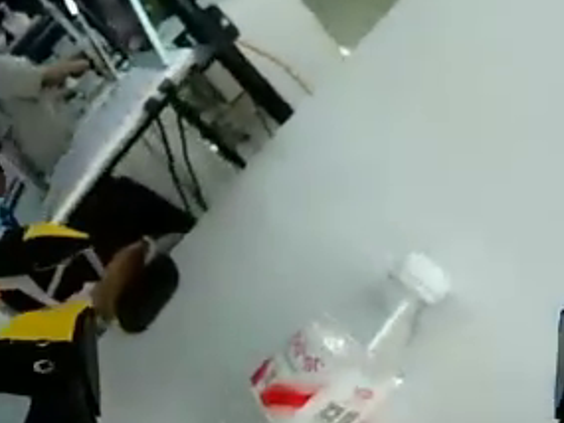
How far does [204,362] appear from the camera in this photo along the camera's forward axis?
33.1 centimetres

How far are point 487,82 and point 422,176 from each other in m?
0.10

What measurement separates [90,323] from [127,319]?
0.35 m

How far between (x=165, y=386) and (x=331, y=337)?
216 mm

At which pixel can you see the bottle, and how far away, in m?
(335, 380), 0.186 m

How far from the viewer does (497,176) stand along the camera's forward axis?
0.25 m

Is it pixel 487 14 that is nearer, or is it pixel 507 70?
pixel 507 70

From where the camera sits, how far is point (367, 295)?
21.5cm

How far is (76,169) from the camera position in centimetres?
45.5

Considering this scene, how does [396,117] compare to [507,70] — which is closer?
[507,70]

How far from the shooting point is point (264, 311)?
32.5cm

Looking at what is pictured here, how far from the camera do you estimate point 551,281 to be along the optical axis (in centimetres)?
18.4

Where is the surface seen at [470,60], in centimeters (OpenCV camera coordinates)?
(17.0, -13.2, 33.3)

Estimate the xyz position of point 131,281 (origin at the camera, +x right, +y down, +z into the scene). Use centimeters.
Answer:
(-17.4, 8.7, 46.2)

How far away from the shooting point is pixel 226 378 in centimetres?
30.3

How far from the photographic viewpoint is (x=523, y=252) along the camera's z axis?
0.20m

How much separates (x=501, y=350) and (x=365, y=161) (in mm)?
210

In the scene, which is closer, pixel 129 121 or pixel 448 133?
pixel 448 133
